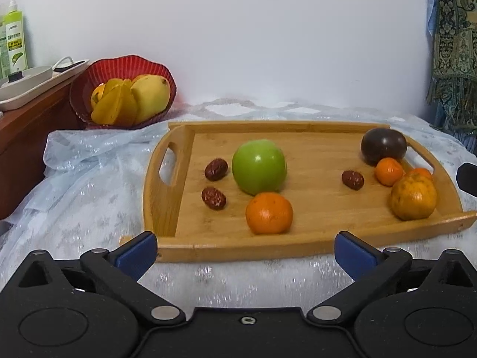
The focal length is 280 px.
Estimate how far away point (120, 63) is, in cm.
54.1
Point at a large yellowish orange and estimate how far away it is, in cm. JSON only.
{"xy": [414, 195], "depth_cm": 23.7}
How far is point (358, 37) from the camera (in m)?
0.613
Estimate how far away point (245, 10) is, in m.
0.568
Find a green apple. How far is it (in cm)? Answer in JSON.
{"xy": [258, 167], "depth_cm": 27.6}
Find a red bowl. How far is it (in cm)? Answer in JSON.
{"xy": [131, 65], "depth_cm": 54.6}
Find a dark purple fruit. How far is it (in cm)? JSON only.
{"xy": [381, 142], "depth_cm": 32.6}
